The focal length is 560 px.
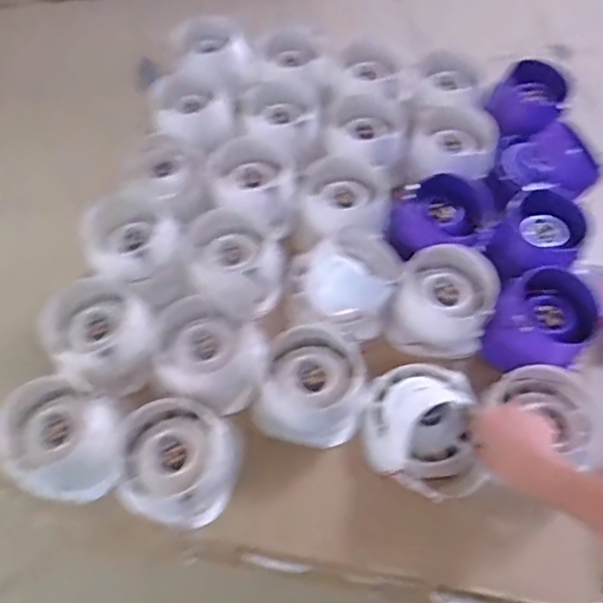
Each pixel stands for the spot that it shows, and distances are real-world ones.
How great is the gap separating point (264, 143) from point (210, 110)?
5.78 inches

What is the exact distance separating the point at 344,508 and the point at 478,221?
47.6cm

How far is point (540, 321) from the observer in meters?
0.730

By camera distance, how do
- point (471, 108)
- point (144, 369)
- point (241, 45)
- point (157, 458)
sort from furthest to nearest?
point (241, 45) > point (471, 108) > point (144, 369) > point (157, 458)

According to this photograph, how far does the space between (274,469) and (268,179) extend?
42.6 centimetres

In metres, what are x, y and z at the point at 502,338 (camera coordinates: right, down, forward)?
(0.264, 0.049, 0.736)

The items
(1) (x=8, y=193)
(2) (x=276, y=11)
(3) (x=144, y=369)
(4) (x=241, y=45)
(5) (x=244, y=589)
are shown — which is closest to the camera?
(3) (x=144, y=369)

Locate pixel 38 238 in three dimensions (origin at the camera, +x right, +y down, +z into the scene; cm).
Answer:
(-100.7, -24.0, 216.7)

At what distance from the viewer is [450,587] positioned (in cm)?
73.1

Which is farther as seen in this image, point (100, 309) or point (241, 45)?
point (241, 45)

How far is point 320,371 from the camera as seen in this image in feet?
2.346

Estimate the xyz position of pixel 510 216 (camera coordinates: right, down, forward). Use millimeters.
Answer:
(295, -119, 788)

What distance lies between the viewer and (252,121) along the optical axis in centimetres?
92.4

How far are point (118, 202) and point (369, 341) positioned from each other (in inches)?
16.11

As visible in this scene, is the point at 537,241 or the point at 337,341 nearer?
the point at 337,341

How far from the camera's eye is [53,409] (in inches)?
26.56

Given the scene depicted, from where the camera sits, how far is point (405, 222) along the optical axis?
81.3 cm

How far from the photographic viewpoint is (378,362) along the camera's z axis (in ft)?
2.586

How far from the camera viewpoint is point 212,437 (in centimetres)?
65.2

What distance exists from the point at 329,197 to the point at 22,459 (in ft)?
1.749

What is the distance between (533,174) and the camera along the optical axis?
0.873m

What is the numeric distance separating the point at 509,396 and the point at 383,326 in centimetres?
18.6

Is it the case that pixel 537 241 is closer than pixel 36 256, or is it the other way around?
pixel 537 241
